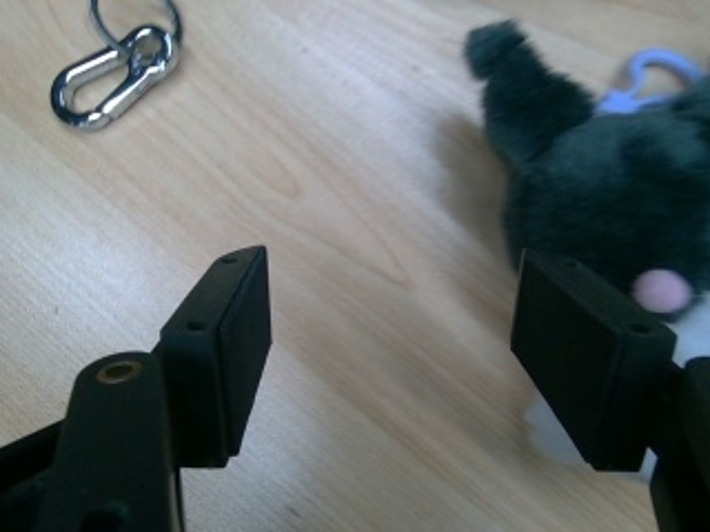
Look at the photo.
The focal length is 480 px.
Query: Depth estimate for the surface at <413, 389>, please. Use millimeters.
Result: Roughly 156 mm
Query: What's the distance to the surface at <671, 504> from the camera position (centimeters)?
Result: Roughly 6.6 cm
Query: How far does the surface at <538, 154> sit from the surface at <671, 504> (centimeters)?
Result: Roughly 9.0 cm
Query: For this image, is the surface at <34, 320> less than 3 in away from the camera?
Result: Nope
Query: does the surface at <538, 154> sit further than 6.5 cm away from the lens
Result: Yep
